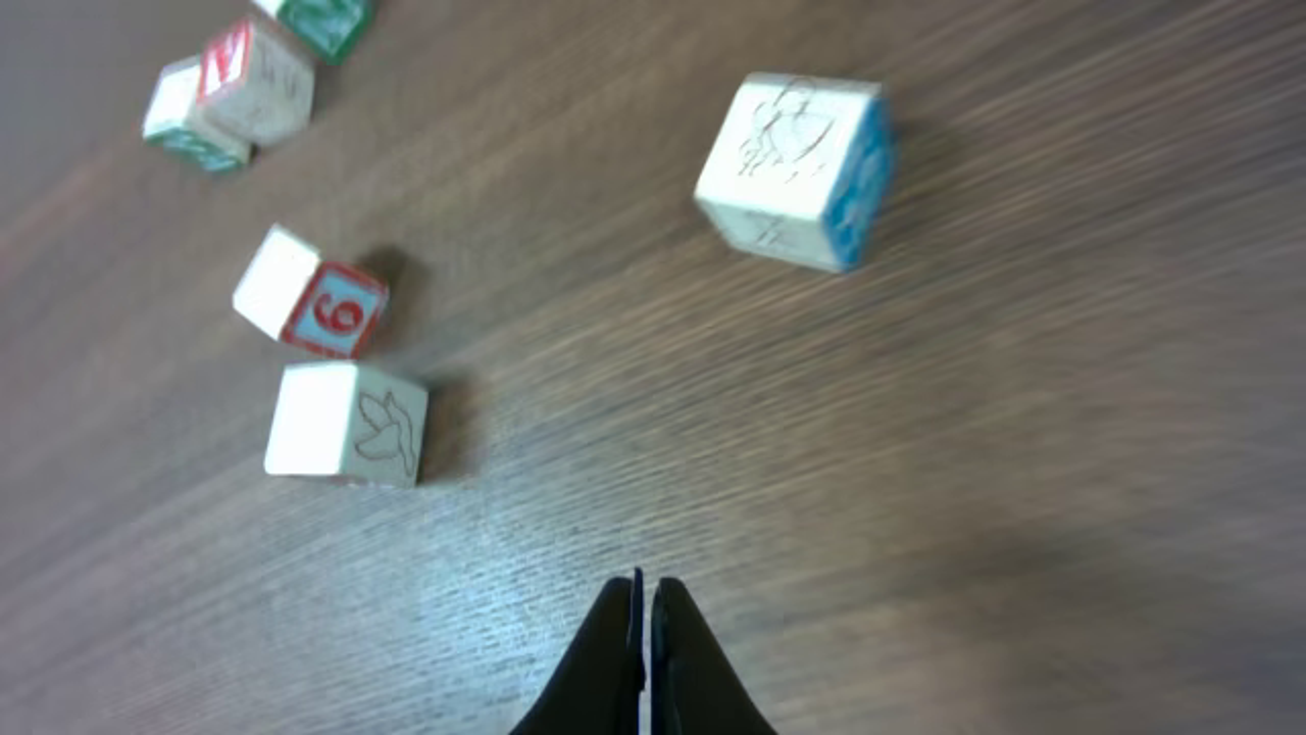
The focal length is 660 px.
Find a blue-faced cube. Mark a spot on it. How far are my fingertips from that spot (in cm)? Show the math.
Where the fingertips would meet: pixel (645, 609), depth ≈ 9.5 cm
Blue-faced cube: pixel (800, 162), depth ≈ 13.7 cm
Ahead = object depth − fingertip depth = 13.7 − 9.5 = 4.2 cm
Right of the fingertips ≈ 3.2 cm
Down from the fingertips ≈ -7.7 cm
Straight-line distance = √(ahead² + right² + down²) = √(4.2² + 3.2² + (-7.7)²) = 9.3 cm
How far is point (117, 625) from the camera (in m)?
0.239
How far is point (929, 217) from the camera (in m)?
0.153
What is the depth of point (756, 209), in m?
0.141
